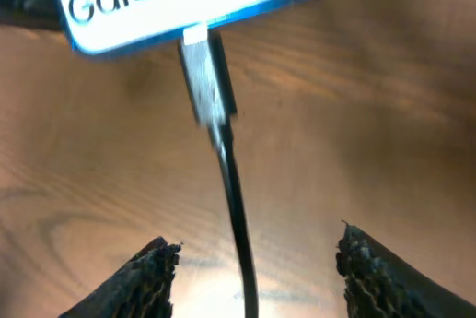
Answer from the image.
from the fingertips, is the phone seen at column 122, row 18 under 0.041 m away nope
